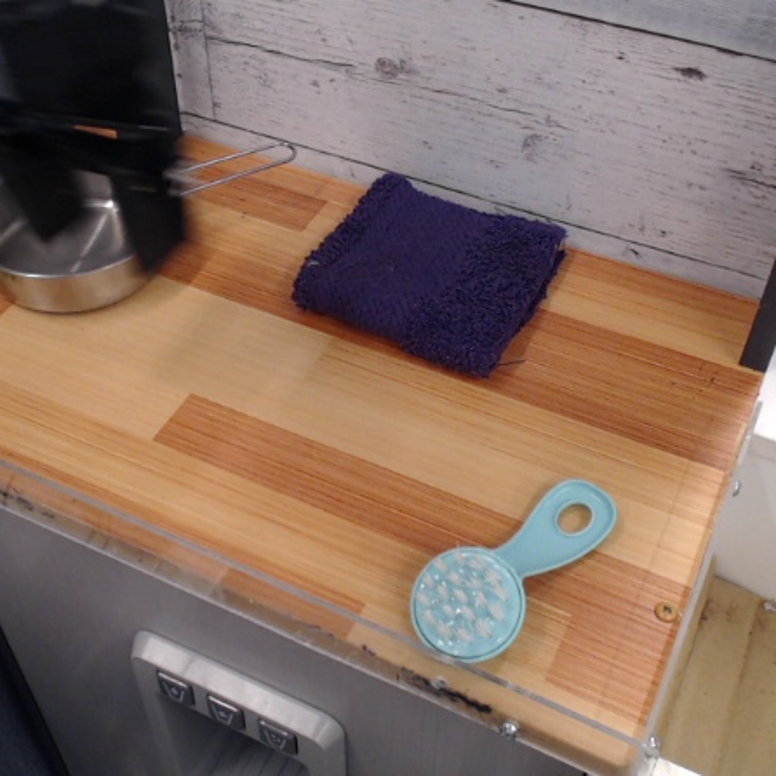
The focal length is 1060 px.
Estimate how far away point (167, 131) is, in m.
0.353
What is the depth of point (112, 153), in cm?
37.2
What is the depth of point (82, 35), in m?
0.354
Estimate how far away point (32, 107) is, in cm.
36.7
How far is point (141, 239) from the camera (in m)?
0.379
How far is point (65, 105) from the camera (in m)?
0.358
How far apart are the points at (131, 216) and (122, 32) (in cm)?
6.4
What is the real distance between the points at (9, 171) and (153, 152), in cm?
7.1
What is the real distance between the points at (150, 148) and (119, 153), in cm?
1.8
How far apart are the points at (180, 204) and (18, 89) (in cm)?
6.8
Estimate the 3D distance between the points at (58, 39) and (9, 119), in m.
0.059
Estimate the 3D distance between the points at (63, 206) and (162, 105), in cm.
8.8
